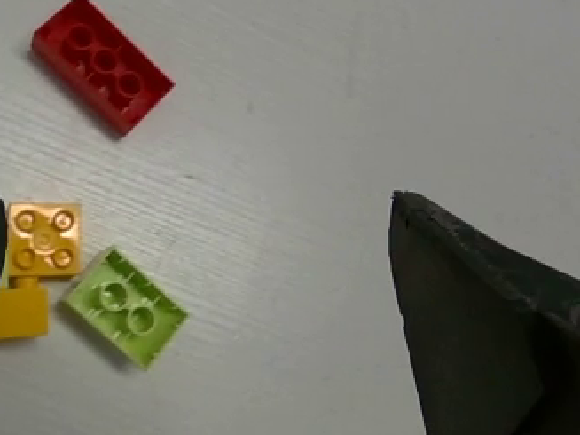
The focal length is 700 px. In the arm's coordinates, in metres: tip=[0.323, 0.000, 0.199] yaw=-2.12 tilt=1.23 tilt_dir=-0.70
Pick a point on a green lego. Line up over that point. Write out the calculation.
Green lego: pixel (116, 299)
Going straight down, the gripper lands at: (59, 281)
Gap right in the image ~ 0.026 m
Gap up in the image ~ -0.008 m
Image right, in the arm's axes = (cos(yaw), sin(yaw)) = (cos(-2.12), sin(-2.12)) = (-0.522, -0.853)
Image up, in the arm's axes = (-sin(yaw), cos(yaw)) = (0.853, -0.522)
Move = gap right * image right + gap up * image up = 0.026 * (-0.522, -0.853) + (-0.008) * (0.853, -0.522) = (-0.020, -0.018) m
New position = tip + move = (0.323, 0.000) + (-0.020, -0.018) = (0.303, -0.018) m
Distance to move = sqrt((-0.020)**2 + (-0.018)**2) = 0.027 m
Lined up already (within 0.02 m)? 0.027 >= 0.02, so no
